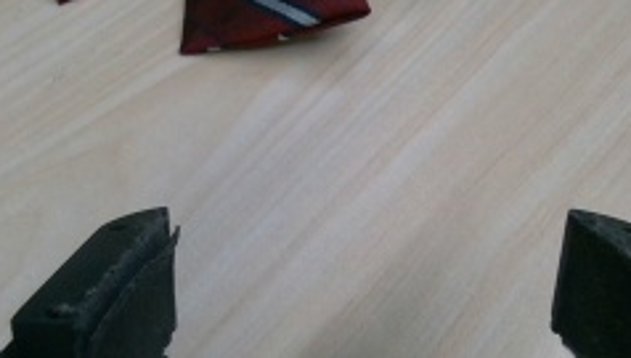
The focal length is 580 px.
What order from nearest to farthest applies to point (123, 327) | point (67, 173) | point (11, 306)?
1. point (123, 327)
2. point (11, 306)
3. point (67, 173)

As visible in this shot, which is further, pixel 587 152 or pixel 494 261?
pixel 587 152

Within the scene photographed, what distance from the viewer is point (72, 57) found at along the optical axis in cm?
19.1

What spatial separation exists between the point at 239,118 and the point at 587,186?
11.0 cm

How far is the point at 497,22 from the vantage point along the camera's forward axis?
8.30 inches

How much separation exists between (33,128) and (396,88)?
0.115 meters

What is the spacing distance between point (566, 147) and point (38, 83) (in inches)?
6.69

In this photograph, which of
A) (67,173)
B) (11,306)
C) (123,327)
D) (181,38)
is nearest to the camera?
(123,327)

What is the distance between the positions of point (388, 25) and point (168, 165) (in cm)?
9.2

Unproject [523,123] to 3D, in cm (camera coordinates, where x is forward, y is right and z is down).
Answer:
(18.9, 6.8, -1.8)

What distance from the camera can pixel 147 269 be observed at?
84 mm

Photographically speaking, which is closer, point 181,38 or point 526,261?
point 526,261

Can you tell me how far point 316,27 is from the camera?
185 millimetres

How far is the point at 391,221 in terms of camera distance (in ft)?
0.552

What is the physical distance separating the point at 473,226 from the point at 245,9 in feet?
0.326

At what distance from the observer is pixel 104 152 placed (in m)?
0.174

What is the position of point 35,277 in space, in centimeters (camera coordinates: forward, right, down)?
(15.3, -7.5, 2.6)

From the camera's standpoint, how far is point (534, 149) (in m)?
0.184

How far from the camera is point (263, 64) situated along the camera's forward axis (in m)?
0.193

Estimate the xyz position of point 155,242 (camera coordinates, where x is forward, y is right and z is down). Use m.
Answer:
(0.089, -0.025, 0.010)

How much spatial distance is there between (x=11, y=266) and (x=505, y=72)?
0.542 feet

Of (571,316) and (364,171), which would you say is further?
(364,171)

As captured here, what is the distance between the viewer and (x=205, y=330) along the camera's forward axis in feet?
0.490
